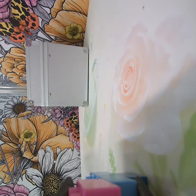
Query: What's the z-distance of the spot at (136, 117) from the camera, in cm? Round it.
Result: Roughly 12 centimeters from the viewpoint.
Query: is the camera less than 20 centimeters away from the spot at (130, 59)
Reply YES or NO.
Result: YES
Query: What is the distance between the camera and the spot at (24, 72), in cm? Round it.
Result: That's 61 centimeters.
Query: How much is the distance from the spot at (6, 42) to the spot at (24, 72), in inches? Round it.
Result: They're about 6 inches apart.
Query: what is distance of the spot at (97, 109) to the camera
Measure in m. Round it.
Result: Approximately 0.28 meters.
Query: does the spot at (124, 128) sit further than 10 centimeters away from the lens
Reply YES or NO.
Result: YES
